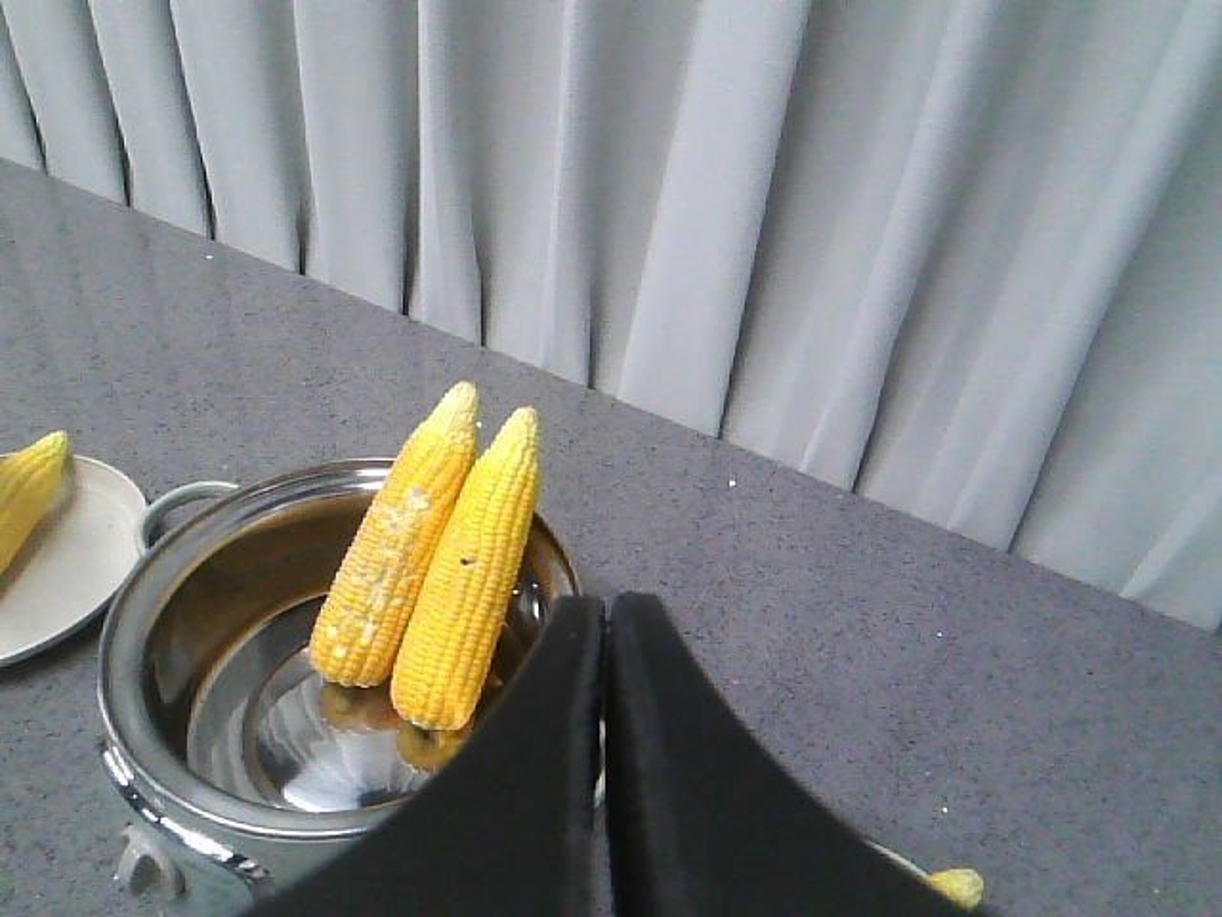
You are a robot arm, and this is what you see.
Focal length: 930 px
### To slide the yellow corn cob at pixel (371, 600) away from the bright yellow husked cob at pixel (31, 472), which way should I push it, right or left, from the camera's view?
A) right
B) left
A) right

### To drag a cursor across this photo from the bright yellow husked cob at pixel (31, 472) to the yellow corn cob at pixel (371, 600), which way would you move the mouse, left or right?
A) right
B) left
A) right

